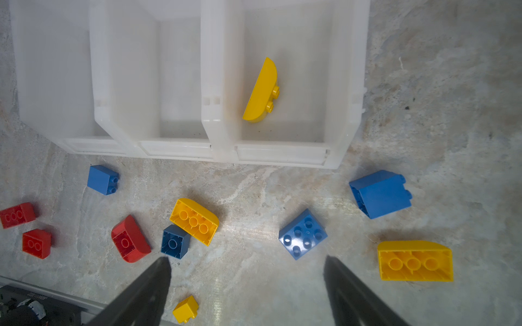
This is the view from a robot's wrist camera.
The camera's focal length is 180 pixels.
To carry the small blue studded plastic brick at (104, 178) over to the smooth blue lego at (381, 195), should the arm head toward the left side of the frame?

no

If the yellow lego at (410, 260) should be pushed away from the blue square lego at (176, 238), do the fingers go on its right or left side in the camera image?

left

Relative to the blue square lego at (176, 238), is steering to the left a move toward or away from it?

toward

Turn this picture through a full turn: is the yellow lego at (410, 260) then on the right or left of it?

right

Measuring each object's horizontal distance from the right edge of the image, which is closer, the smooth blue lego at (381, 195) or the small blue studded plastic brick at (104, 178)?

the smooth blue lego

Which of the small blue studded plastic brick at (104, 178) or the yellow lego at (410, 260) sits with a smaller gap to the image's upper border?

the small blue studded plastic brick

